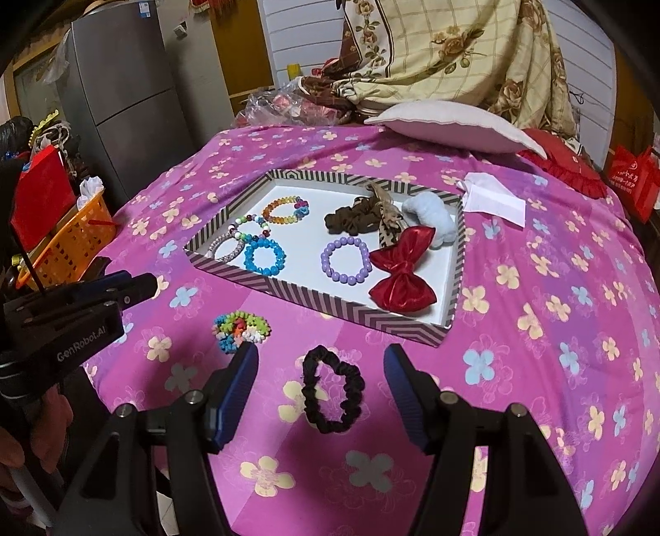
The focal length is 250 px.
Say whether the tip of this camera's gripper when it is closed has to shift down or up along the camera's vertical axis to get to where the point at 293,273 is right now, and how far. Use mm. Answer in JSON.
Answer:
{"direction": "up", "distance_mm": 46}

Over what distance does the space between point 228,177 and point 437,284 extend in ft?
1.67

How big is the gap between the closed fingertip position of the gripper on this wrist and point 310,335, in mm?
115

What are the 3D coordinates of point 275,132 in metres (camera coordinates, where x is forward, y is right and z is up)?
(0.735, -0.144, 0.502)

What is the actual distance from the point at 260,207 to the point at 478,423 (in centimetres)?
41.6

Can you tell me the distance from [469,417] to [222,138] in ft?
3.01

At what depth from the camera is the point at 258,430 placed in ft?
0.61

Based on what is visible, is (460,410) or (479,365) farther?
(479,365)

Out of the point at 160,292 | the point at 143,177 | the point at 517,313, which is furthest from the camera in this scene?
the point at 143,177

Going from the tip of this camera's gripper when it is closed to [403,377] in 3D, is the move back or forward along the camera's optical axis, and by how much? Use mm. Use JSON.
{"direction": "back", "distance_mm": 38}

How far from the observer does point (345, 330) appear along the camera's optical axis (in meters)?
0.24

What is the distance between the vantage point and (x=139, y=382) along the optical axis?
0.22 meters

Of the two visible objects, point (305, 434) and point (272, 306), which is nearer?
point (305, 434)

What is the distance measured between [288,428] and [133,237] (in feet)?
1.58

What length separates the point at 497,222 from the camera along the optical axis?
29.8 cm

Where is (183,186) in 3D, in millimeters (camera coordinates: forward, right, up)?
(563, -356, 252)

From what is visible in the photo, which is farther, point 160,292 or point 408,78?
point 408,78

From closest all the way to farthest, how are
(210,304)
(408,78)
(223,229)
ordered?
(210,304) → (223,229) → (408,78)

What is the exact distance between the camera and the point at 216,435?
0.206 feet

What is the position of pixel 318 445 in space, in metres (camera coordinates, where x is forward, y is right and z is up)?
(0.173, 0.000, -0.132)

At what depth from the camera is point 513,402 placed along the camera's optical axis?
159 mm

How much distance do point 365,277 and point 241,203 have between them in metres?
0.24

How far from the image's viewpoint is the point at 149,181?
42.63 inches

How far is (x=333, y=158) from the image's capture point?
1.695ft

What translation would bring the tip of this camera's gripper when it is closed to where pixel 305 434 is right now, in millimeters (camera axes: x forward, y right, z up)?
(51, -12, -89)

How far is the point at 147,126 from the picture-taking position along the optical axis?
0.92 m

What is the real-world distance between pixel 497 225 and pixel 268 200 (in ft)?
1.23
